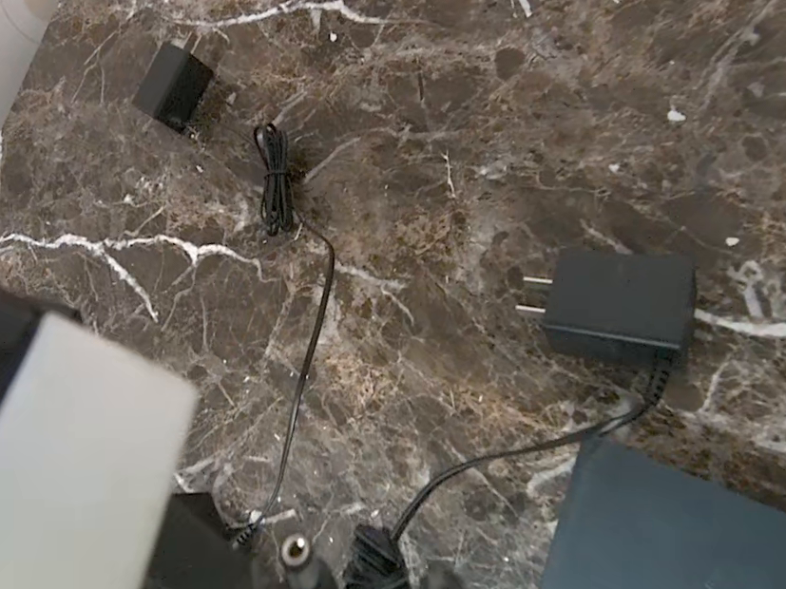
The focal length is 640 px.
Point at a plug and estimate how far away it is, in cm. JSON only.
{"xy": [617, 310], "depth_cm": 23.7}
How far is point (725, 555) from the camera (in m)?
0.20
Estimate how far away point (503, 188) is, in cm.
30.6
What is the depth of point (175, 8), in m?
0.50
